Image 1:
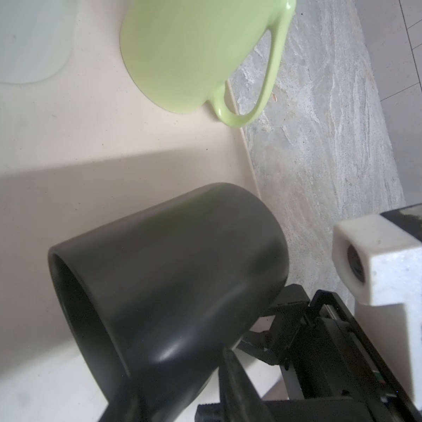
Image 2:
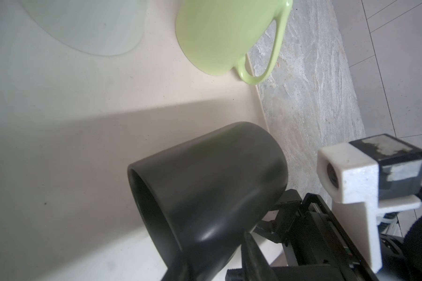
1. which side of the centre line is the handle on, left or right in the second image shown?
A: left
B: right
B
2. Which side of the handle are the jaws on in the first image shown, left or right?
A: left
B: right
A
